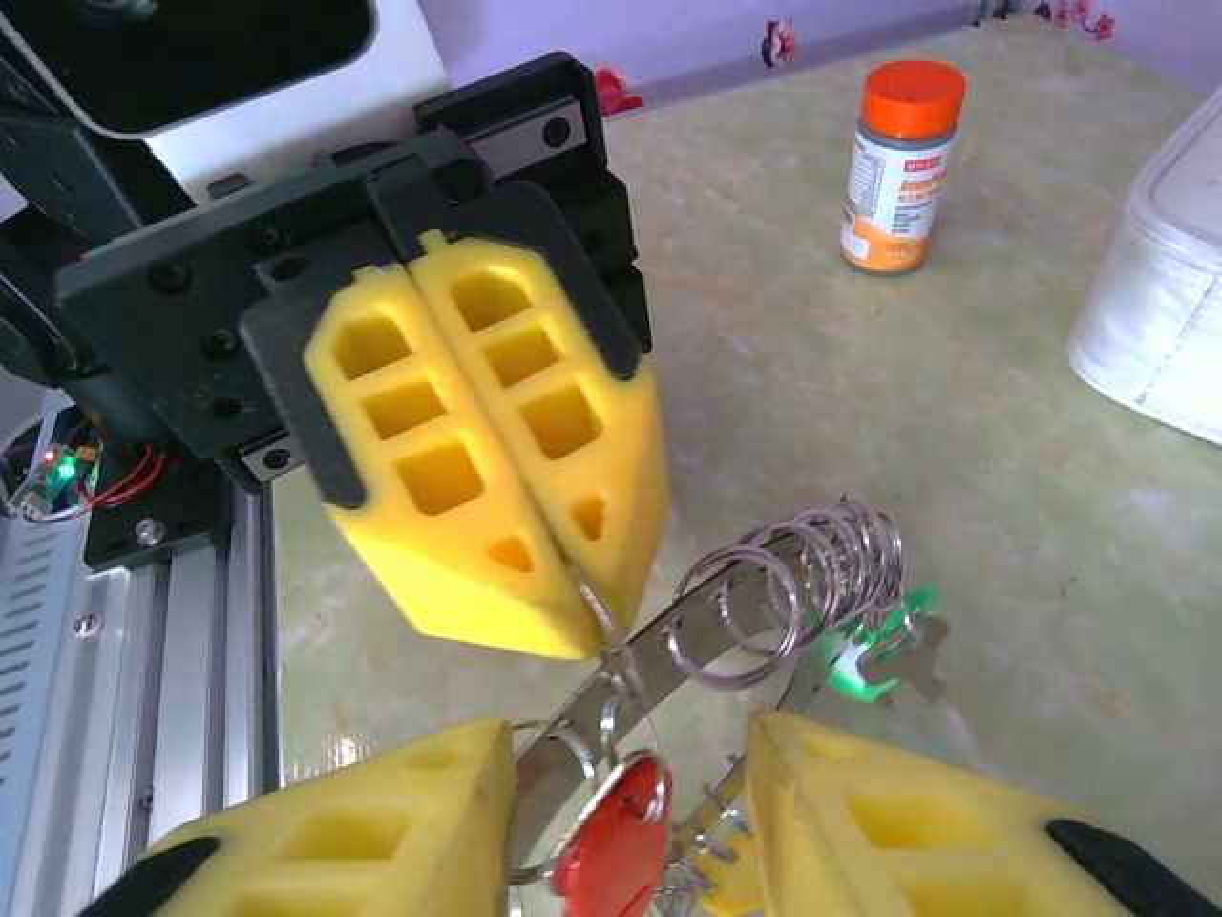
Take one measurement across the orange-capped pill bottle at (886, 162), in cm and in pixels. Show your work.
Physical size ≈ 5.1 cm
Edges: (853, 154), (944, 176)
Size in pixels = sqrt((944 - 853)^2 + (176 - 154)^2) = 94 px
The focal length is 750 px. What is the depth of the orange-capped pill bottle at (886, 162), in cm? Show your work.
Distance from the camera = focal length * physical size / size in pixels = 750 * 5.1 / 94 = 40.7 cm
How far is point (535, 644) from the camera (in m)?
0.106
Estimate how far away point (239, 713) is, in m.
0.319
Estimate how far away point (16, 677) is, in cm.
33.8
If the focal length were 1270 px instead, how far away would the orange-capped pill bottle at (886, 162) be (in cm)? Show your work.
Distance from the camera = focal length * physical size / size in pixels = 1270 * 5.1 / 94 = 68.9 cm
